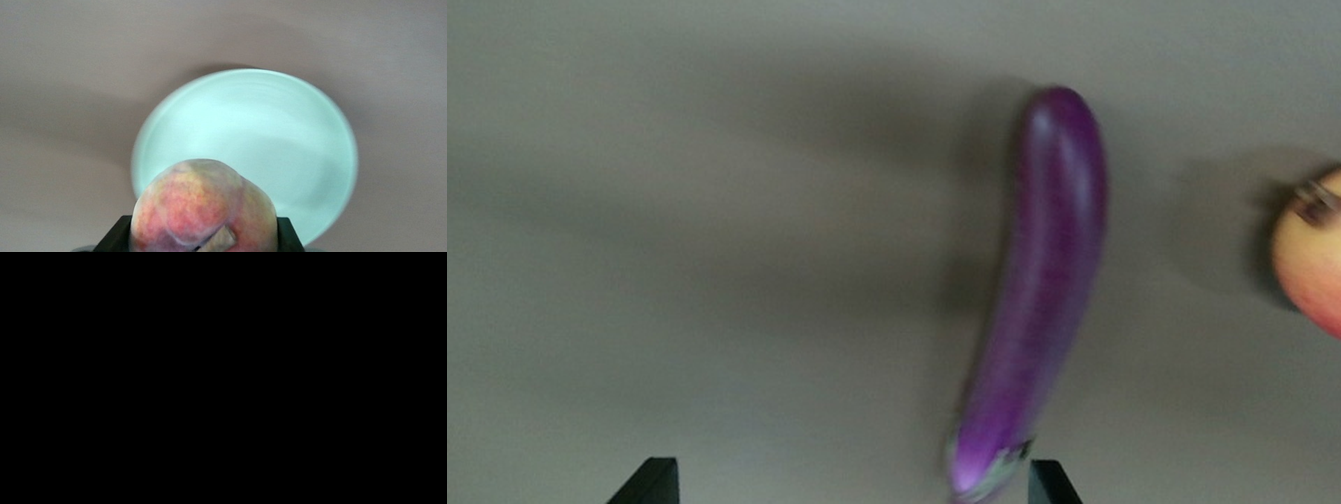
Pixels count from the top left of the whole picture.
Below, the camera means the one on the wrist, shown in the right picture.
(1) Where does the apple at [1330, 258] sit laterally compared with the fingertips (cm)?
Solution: 19.8 cm right
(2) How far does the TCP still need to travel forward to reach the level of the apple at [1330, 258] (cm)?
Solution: ~9.2 cm
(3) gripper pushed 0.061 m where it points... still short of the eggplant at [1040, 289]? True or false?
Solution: True
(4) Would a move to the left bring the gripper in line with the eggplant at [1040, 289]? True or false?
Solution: False
